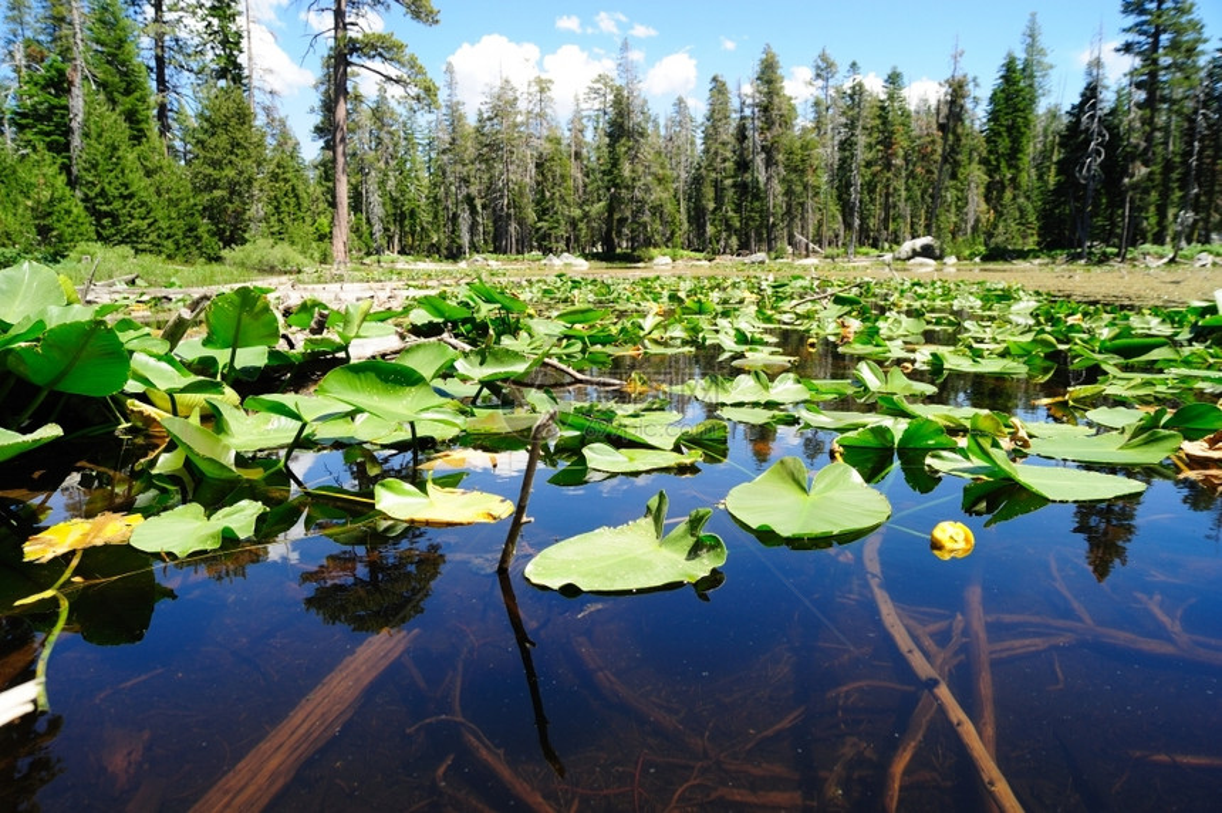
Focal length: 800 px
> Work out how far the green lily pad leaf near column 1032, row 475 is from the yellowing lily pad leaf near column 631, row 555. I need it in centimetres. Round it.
63 centimetres
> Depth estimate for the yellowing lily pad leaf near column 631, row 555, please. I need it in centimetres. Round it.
90 centimetres
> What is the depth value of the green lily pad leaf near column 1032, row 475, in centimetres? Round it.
114 centimetres
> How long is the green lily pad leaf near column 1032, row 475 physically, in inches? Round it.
12 inches
